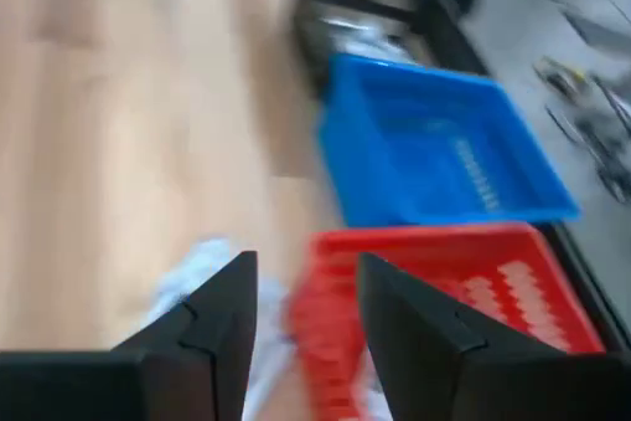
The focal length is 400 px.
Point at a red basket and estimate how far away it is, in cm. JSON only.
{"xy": [487, 263], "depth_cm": 24.6}
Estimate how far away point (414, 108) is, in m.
0.299
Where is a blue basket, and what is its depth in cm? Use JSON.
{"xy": [435, 159], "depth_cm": 32.1}
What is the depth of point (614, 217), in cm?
222.4
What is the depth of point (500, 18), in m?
3.096
